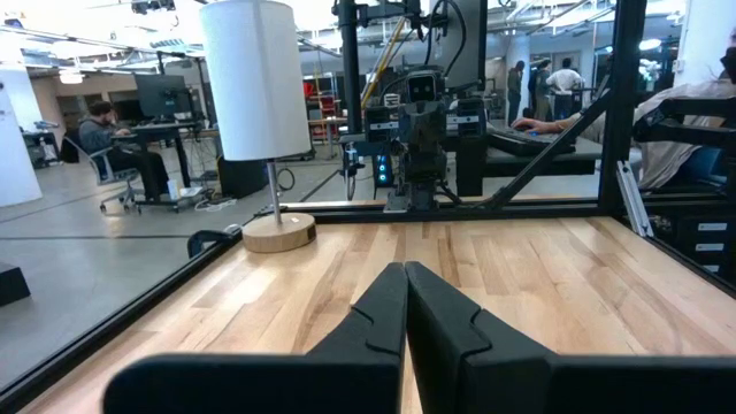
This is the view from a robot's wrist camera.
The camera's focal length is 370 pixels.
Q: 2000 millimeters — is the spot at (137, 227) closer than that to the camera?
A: No.
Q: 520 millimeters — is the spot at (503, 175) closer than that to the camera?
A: No.
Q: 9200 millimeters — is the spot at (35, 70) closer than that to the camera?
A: Yes.
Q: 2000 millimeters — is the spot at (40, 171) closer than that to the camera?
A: No.
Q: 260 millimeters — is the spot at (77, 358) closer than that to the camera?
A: No.
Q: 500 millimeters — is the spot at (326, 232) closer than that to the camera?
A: No.
